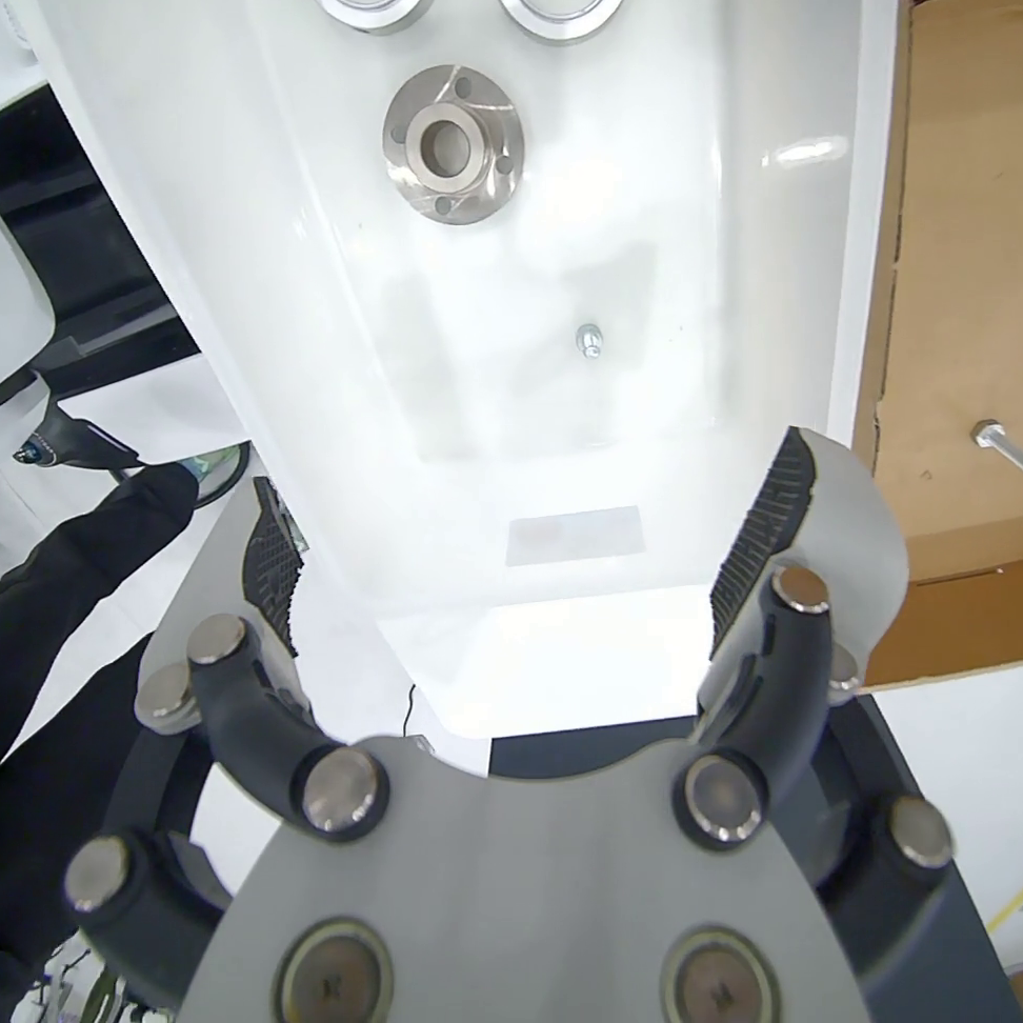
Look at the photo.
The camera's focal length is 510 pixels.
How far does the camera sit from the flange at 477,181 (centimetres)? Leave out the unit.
19.3
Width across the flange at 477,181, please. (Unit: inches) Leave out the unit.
2.2
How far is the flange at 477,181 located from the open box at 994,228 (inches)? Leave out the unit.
8.9
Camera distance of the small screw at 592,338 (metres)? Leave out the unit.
0.239
